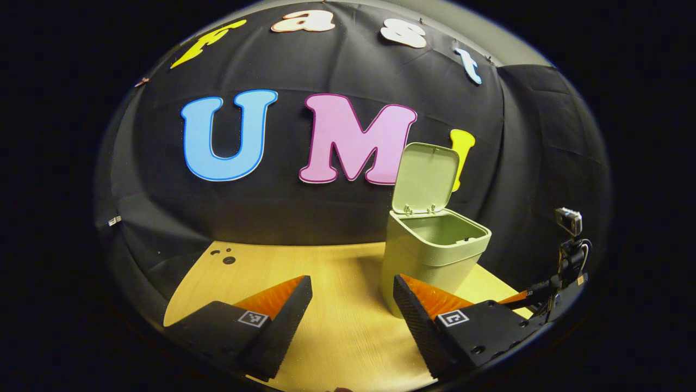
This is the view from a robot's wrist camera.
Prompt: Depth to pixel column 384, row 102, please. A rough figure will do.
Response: It's about 448 millimeters away.

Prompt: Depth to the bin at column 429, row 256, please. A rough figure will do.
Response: It's about 252 millimeters away.

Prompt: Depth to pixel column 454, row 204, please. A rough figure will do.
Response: It's about 678 millimeters away.

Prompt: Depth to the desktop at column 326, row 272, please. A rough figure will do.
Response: It's about 523 millimeters away.

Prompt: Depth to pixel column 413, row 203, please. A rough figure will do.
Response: It's about 425 millimeters away.

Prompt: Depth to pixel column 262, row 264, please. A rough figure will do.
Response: It's about 518 millimeters away.

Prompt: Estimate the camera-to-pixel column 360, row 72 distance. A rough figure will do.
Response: 392 millimeters or so.

